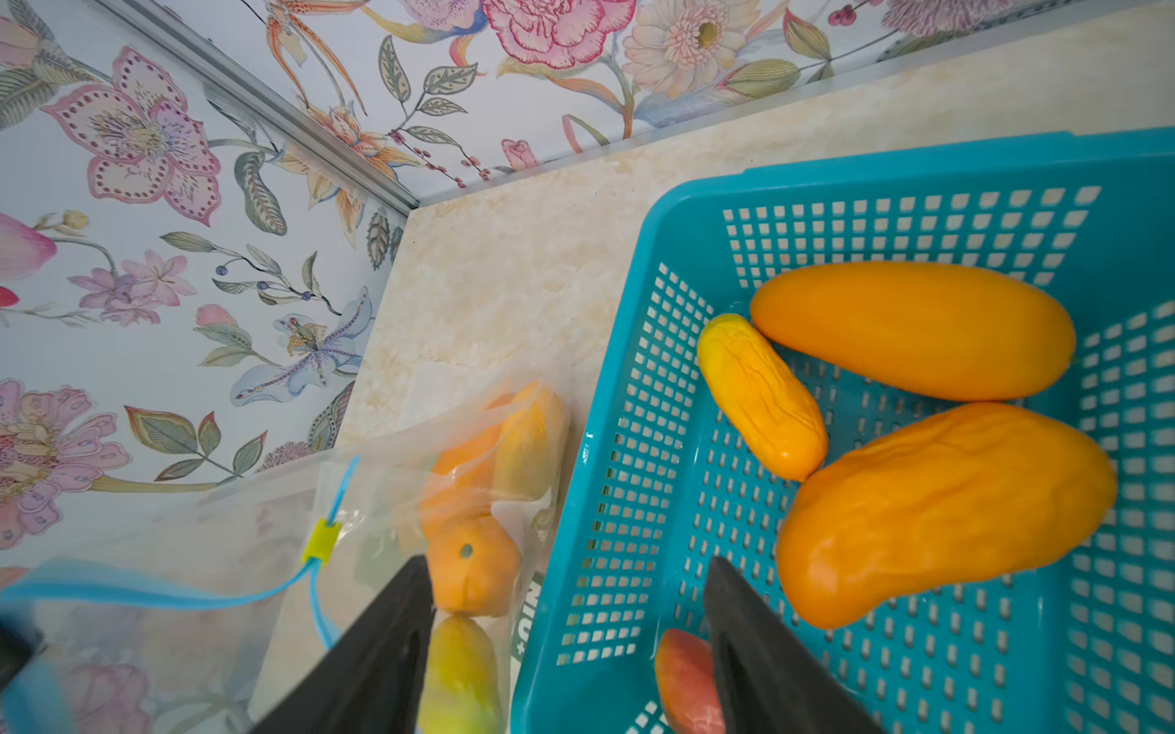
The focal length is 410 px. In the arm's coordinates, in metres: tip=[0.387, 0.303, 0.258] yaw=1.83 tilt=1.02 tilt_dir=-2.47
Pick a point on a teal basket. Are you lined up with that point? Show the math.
Teal basket: pixel (1038, 651)
Spot straight below the gripper: (766, 569)
Gap right in the picture ≈ 0.118 m
Gap up in the picture ≈ -0.030 m
Picture right, in the arm's axes = (cos(yaw), sin(yaw)) = (cos(1.83), sin(1.83)) = (-0.256, 0.967)
Picture up, in the arm's axes = (-sin(yaw), cos(yaw)) = (-0.967, -0.256)
Move = gap right * picture right + gap up * picture up = 0.118 * (-0.256, 0.967) + (-0.030) * (-0.967, -0.256) = (-0.001, 0.122) m
Goal = tip + move = (0.387, 0.303) + (-0.001, 0.122) = (0.386, 0.425) m
Distance to move = sqrt((-0.001)^2 + 0.122^2) = 0.122 m
Lined up (within 0.02 m)? 0.122 >= 0.02, so no
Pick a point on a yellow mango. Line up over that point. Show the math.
Yellow mango: pixel (765, 401)
Spot straight below the gripper: (766, 569)
Gap right in the picture ≈ 0.024 m
Gap up in the picture ≈ 0.090 m
Picture right, in the arm's axes = (cos(yaw), sin(yaw)) = (cos(1.83), sin(1.83)) = (-0.256, 0.967)
Picture up, in the arm's axes = (-sin(yaw), cos(yaw)) = (-0.967, -0.256)
Move = gap right * picture right + gap up * picture up = 0.024 * (-0.256, 0.967) + 0.090 * (-0.967, -0.256) = (-0.093, 0.000) m
Goal = tip + move = (0.387, 0.303) + (-0.093, 0.000) = (0.294, 0.303) m
Distance to move = sqrt((-0.093)^2 + 0.000^2) = 0.093 m
Already lined up (within 0.02 m)? 0.093 >= 0.02, so no
